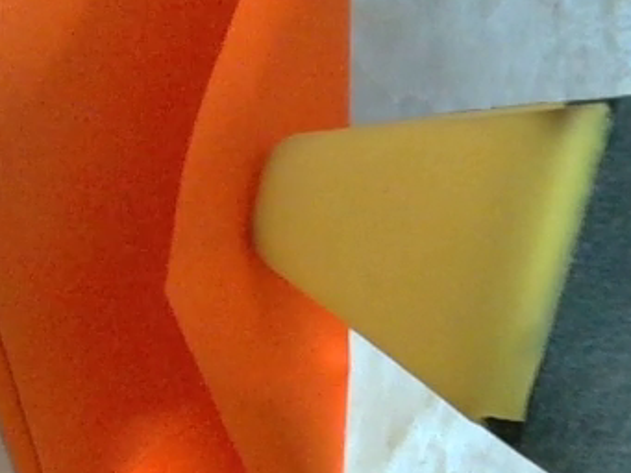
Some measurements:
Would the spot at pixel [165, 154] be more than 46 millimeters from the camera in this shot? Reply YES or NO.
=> YES
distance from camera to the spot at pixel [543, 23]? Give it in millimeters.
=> Looks like 258 millimeters.
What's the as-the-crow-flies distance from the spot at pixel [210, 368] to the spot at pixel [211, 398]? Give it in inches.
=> 0.4 inches or so.
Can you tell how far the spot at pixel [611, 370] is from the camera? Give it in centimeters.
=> I'd say 7.2 centimeters.
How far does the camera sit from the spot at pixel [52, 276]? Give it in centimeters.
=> Its depth is about 9.5 centimeters.
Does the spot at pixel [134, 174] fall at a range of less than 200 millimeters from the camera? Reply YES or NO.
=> YES
